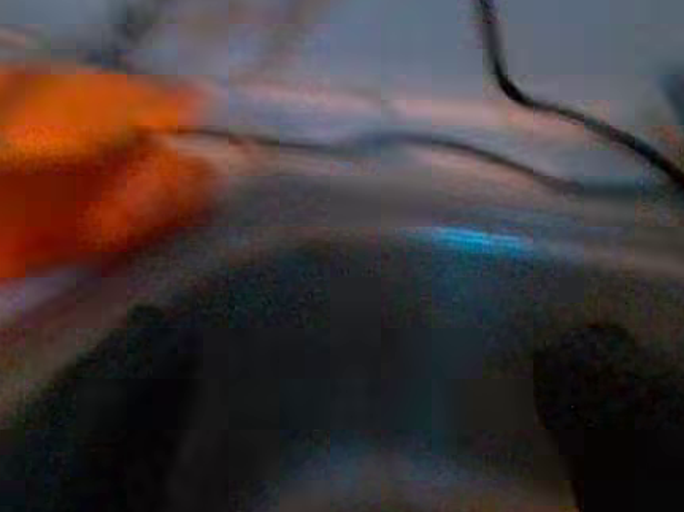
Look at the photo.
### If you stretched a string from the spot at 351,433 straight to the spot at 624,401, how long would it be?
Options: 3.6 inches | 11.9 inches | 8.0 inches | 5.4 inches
11.9 inches

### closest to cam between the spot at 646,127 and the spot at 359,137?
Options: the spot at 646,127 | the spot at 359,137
the spot at 646,127

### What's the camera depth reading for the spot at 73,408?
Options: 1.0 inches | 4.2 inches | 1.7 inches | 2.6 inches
2.6 inches

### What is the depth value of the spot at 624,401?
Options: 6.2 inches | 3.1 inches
3.1 inches

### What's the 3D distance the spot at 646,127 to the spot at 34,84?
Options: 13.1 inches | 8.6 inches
13.1 inches

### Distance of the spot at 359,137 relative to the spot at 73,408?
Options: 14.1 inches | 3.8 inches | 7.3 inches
14.1 inches

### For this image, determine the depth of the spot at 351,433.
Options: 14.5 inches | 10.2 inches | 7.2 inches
14.5 inches

